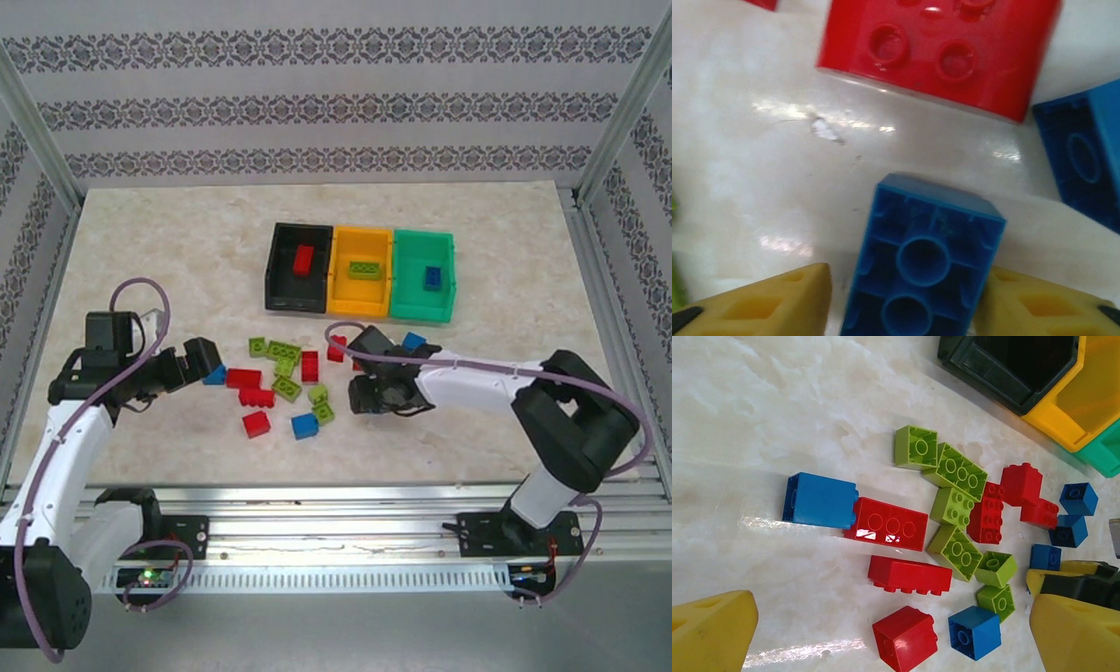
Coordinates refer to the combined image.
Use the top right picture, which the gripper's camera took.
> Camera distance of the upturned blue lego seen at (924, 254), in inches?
approx. 3.1 in
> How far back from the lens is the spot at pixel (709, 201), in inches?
approx. 4.0 in
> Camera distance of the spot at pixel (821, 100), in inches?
approx. 3.6 in
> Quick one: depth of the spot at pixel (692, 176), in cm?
approx. 10.0 cm
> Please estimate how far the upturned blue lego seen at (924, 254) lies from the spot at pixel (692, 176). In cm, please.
approx. 8.6 cm
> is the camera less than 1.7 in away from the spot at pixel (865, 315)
no
